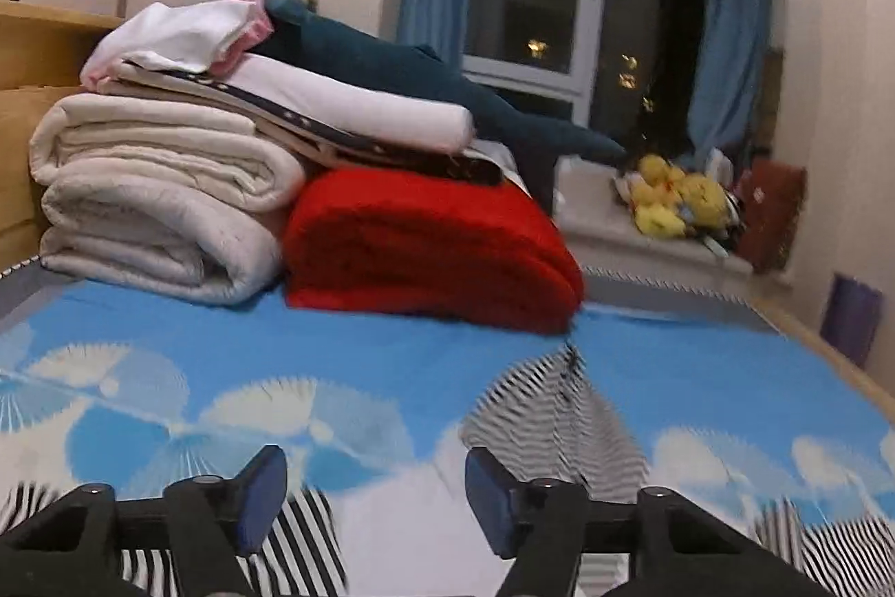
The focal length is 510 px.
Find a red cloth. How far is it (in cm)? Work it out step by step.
Location: (372, 241)
Endpoints: (286, 232), (576, 263)
Size in pixels = √((576 − 286)² + (263 − 232)²) = 292 px
Real size ≈ 54.0 cm
Depth = focal length × real size / size in pixels = 510 × 54.0 / 292 = 94.3 cm
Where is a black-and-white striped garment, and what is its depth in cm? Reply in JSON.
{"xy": [299, 555], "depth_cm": 42.6}
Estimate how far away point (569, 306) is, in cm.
92.3
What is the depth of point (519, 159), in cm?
103.4
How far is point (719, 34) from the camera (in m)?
1.505
